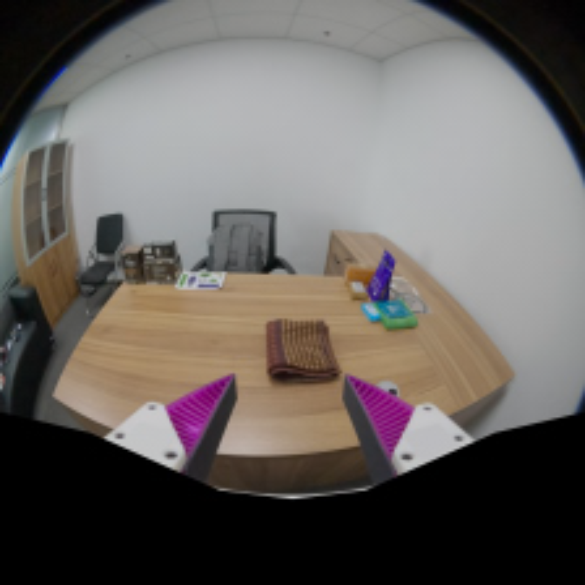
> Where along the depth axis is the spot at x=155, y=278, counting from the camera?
Estimated at 78.7 centimetres.
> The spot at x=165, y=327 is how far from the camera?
61.5 centimetres.
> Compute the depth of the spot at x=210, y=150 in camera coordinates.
Close to 150.6 centimetres.
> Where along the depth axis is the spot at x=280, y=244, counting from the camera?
The spot at x=280, y=244 sits about 202.7 centimetres away.
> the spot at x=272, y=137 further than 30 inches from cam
Yes
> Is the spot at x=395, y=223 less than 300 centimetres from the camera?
Yes
